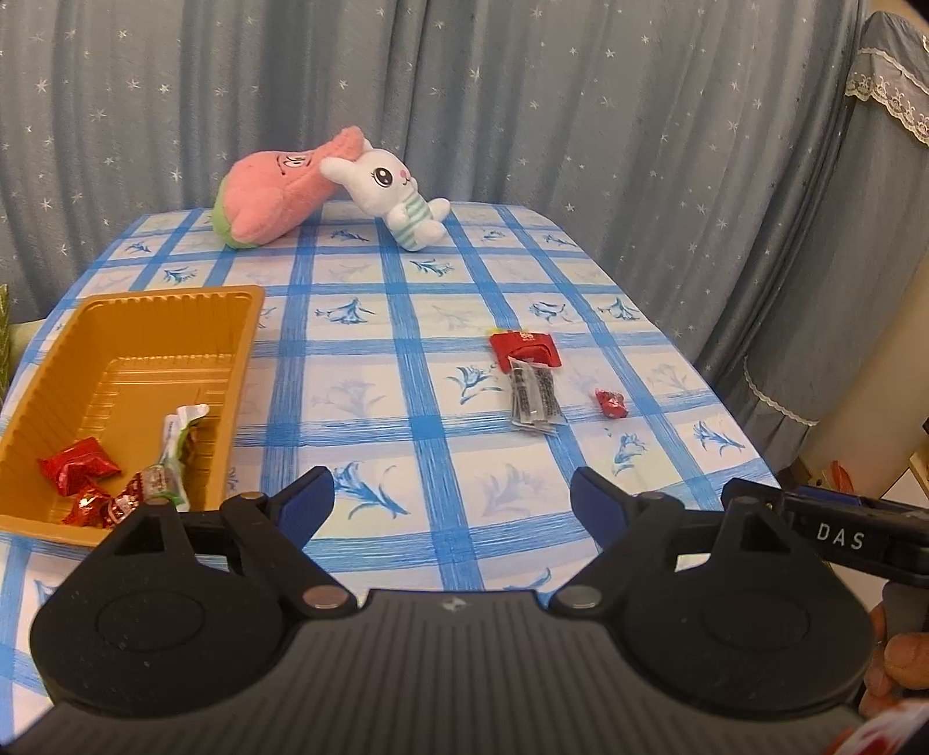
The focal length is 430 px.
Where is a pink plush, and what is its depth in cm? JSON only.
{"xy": [269, 194], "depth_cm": 49.3}
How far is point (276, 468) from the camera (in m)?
0.305
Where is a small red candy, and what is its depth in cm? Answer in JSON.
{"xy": [610, 403], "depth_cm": 38.8}
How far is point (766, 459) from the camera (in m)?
1.179
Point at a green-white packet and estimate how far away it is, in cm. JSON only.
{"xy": [176, 441], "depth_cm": 26.8}
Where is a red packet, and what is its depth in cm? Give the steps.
Pixel: (525, 347)
Endpoints: (493, 353), (555, 346)
Apparent span = sqrt((555 - 493)**2 + (353 - 346)**2) = 62 px
Real span ~ 6.5 cm
Distance from the camera = focal length * real span / apparent span = 430 * 6.5 / 62 = 45.1 cm
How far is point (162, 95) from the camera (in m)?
0.530
